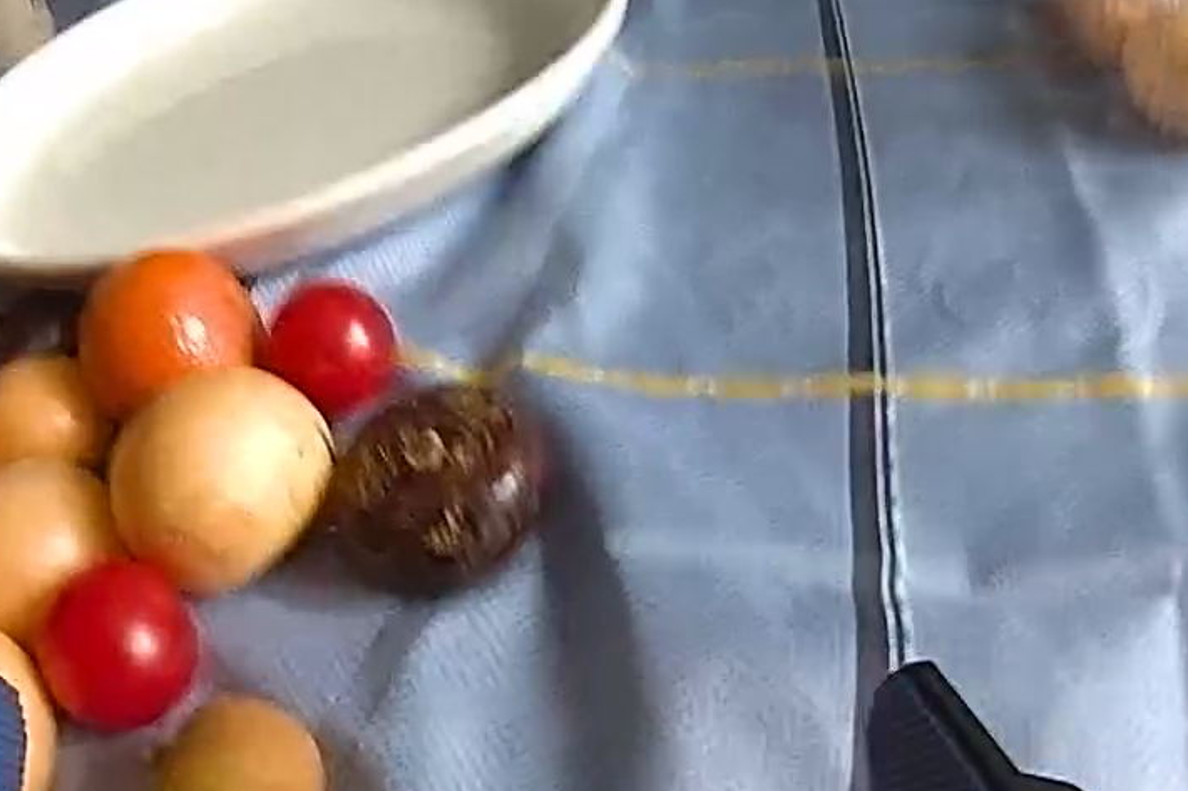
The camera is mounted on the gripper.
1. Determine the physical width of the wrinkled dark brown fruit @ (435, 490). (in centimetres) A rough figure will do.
Approx. 4 centimetres
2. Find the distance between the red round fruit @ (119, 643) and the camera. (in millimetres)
Approx. 175 millimetres
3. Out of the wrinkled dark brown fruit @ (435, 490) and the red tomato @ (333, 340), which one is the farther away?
The red tomato
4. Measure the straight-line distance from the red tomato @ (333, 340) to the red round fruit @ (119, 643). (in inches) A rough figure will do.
Approx. 3 inches
